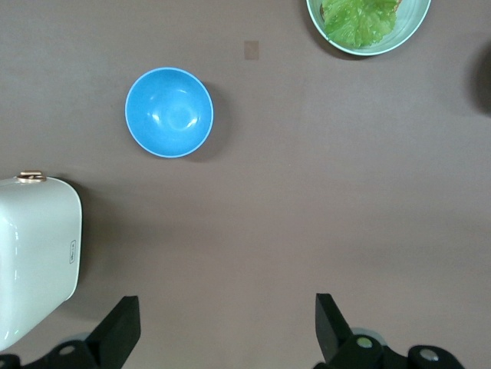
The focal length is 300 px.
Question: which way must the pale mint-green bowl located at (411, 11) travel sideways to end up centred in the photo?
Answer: Left

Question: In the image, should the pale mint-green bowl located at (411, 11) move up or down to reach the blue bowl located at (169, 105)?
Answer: Down

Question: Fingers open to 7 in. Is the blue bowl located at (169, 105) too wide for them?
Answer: No

